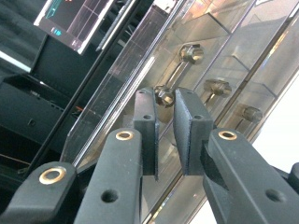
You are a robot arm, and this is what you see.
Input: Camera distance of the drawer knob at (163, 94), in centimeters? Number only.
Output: 10.7
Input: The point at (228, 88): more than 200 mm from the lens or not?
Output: No
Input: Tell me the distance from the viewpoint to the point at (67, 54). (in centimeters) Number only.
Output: 162.8
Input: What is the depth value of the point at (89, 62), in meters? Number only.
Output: 1.664
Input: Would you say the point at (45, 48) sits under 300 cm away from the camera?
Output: Yes
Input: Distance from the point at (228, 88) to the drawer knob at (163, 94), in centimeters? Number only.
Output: 4.7
